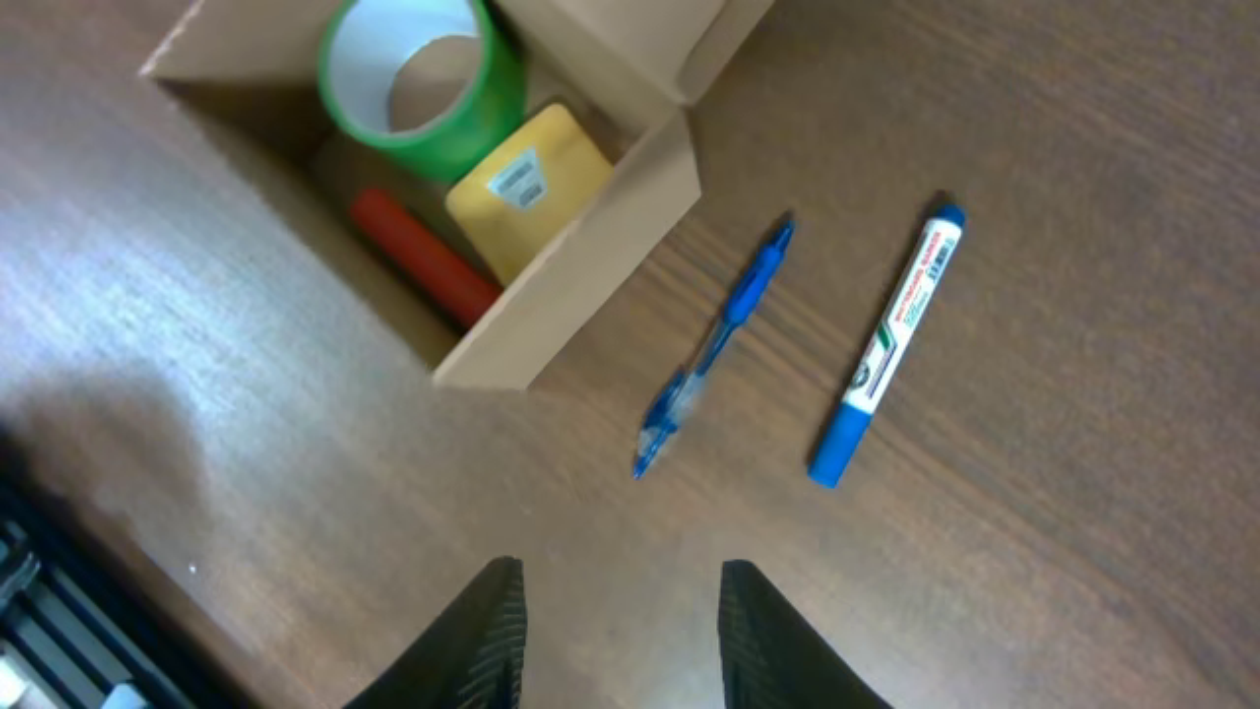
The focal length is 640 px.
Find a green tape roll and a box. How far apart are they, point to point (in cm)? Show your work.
Green tape roll: pixel (382, 30), depth ≈ 32.8 cm
Box: pixel (627, 56), depth ≈ 22.9 cm
Offset across the image ≈ 13.9 cm
Depth offset = 32.8 - 22.9 = 9.9 cm
Distance = √(offset across the image² + depth offset²) = √(13.9² + 9.9²) = 17.1 cm
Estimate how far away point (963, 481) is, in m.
0.290
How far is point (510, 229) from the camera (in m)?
0.323
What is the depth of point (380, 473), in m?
0.344
